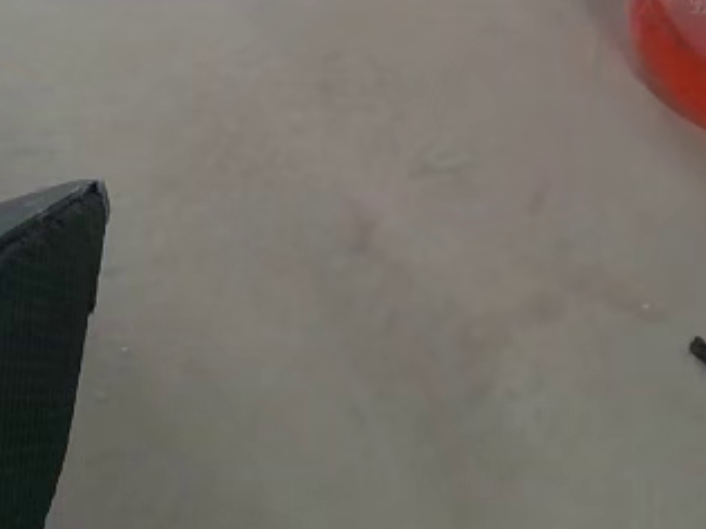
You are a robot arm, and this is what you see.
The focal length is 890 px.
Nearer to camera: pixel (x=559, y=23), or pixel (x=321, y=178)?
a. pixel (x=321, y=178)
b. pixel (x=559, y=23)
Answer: a. pixel (x=321, y=178)
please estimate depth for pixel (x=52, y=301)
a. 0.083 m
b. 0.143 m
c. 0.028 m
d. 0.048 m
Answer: a. 0.083 m
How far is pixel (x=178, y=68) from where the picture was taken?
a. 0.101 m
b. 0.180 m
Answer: b. 0.180 m
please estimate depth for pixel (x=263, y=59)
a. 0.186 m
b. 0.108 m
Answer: a. 0.186 m
